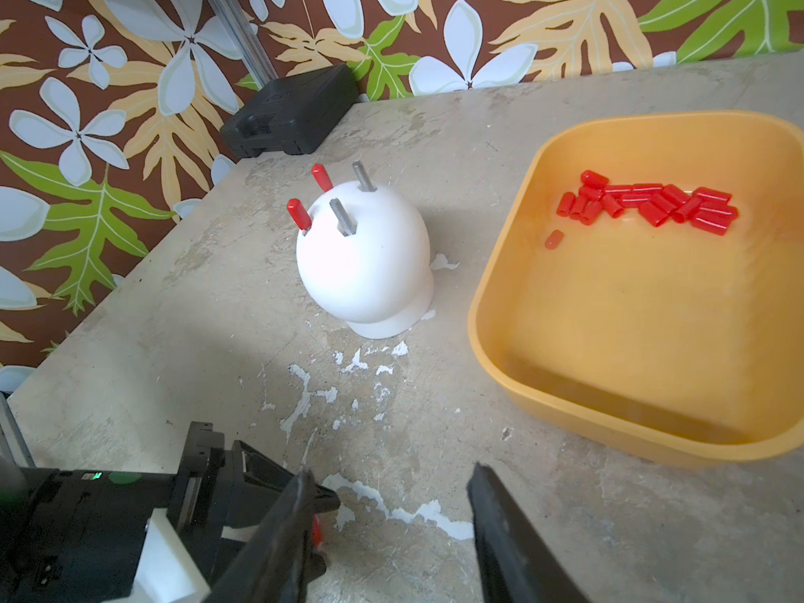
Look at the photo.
[INFO] the yellow tray at (656, 338) approach depth from the gripper tips (m): 0.141
